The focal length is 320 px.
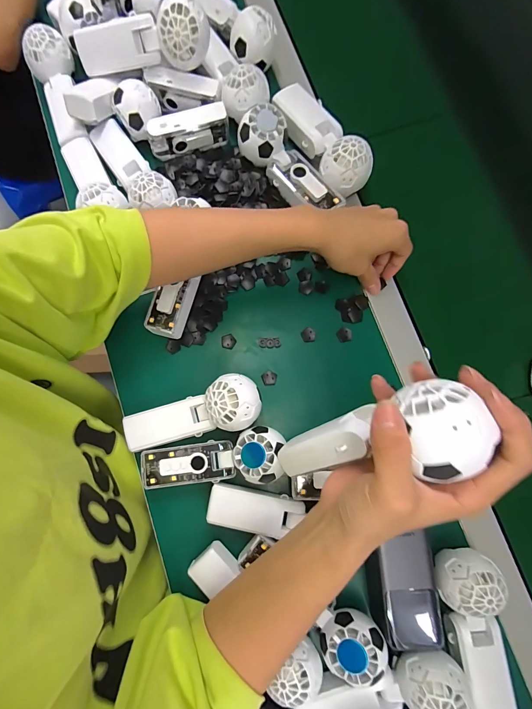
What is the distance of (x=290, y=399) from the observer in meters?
0.405

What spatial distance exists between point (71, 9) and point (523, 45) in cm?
73.6

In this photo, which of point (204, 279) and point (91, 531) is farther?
point (204, 279)

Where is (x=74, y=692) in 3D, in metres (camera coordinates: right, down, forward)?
(-0.125, 0.221, 0.162)

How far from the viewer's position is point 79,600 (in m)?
0.192

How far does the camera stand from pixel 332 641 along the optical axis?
28.6cm

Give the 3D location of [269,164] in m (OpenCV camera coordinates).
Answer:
(-0.003, -0.239, 0.461)

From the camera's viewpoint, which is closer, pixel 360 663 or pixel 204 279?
pixel 360 663

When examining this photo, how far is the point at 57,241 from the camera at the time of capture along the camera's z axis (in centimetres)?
27.4

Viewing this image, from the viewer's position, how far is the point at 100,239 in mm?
296

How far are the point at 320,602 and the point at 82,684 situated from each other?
17.8 cm

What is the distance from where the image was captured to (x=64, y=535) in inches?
8.06

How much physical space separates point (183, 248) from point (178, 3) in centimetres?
30.2

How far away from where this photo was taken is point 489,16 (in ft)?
2.265

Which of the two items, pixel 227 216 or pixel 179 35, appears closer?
pixel 227 216

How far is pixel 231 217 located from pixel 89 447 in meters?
0.285

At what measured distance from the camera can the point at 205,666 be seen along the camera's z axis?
237 mm

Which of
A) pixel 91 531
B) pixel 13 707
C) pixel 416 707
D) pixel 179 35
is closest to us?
pixel 13 707

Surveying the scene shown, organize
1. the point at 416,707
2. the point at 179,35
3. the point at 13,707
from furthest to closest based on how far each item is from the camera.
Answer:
the point at 179,35 → the point at 416,707 → the point at 13,707

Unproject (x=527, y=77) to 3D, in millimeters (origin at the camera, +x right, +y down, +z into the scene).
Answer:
(452, -474, 702)

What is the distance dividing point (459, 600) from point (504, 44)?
901mm

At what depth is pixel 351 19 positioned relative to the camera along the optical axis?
27.79 inches

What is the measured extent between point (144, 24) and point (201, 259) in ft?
1.045
